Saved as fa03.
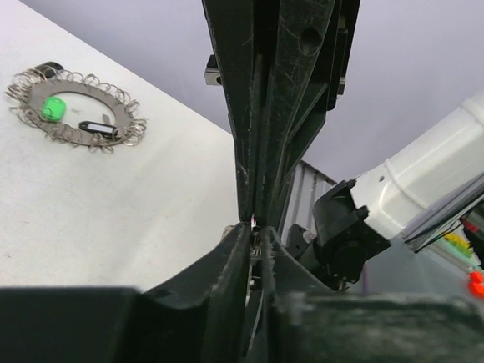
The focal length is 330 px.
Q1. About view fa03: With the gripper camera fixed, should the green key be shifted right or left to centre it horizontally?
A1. right

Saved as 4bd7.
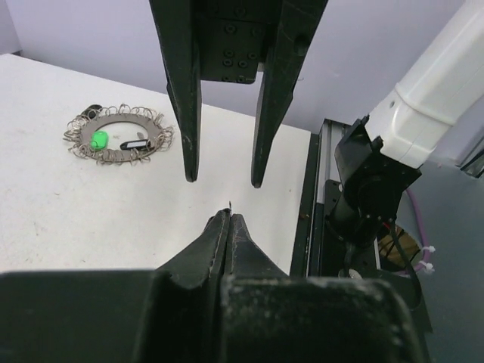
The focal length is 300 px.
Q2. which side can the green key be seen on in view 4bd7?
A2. left

